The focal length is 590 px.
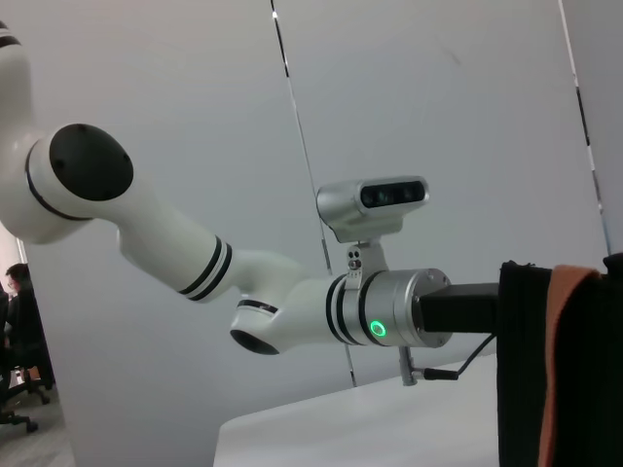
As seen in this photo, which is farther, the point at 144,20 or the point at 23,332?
the point at 23,332

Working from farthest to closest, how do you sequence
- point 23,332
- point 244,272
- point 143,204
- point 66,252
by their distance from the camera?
point 23,332 > point 66,252 > point 244,272 > point 143,204

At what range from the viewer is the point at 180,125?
805 millimetres

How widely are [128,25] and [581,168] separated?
65.6 centimetres

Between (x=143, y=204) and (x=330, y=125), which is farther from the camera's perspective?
(x=330, y=125)

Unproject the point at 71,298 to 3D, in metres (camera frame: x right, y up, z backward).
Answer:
(-0.328, -0.084, -0.791)

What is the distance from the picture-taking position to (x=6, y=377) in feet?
12.535

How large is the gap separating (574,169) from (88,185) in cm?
67.3

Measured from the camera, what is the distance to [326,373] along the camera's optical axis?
825mm

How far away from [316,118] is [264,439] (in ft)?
1.398

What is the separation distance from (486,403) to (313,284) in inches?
10.65

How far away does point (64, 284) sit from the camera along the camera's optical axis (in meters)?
0.790

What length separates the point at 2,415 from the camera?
147.18 inches

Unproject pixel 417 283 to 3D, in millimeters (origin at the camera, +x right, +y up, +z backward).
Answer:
(74, -36, -441)

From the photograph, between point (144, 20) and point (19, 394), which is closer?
point (144, 20)

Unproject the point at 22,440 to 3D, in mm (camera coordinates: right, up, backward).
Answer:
(-1683, -1171, -3390)

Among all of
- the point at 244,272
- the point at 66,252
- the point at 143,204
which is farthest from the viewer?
the point at 66,252

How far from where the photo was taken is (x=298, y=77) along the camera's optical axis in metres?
0.819

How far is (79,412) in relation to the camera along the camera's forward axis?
794mm

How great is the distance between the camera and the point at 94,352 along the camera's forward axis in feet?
2.608

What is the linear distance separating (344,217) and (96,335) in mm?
481

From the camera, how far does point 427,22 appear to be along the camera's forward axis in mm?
831

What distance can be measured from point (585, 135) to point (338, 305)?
1.793 ft
